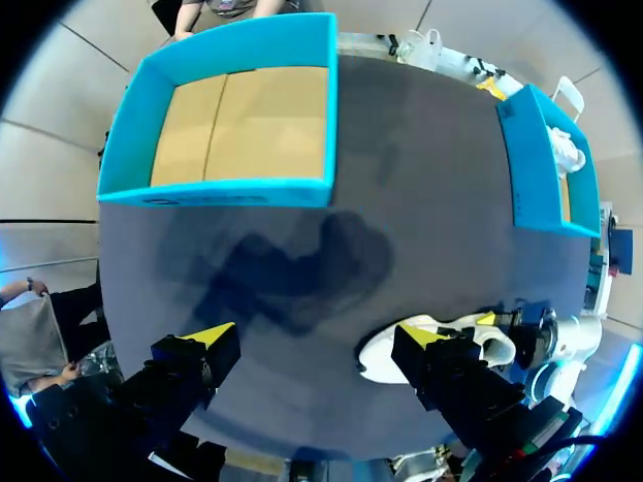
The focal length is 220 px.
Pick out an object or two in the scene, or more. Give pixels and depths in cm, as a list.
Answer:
- sneaker [458, 326]: 31.4 cm

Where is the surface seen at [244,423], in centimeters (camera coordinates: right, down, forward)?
(-17.9, 42.9, 35.4)

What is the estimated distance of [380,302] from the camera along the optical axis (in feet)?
1.12

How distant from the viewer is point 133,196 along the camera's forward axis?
21.0 centimetres

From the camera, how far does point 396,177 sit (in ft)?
1.10

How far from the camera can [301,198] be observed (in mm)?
270

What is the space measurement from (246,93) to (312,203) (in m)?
0.27

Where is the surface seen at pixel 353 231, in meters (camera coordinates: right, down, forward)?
(0.050, -0.015, 0.340)

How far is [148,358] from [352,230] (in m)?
0.57

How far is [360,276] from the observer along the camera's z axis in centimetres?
34.2

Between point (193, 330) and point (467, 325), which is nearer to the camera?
point (467, 325)

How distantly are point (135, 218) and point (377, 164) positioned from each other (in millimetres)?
496

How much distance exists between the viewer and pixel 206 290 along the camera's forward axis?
34.5cm

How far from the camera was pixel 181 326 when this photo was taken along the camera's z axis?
34.9 centimetres

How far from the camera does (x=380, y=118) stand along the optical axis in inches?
13.14

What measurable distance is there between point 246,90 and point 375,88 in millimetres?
246
